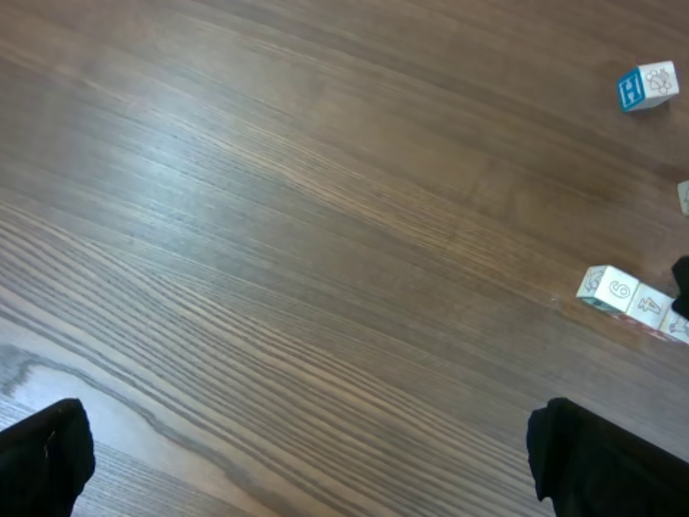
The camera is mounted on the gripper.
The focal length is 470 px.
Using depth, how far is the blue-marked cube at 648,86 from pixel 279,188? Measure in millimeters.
Close to 333 mm.

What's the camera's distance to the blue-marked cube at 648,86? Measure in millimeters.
That's 416 mm.

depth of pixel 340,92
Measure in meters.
It's about 0.43 m away.

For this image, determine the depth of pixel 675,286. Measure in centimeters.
That's 43 cm.

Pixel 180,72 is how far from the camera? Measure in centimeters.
The depth is 42 cm.

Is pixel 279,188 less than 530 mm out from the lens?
yep

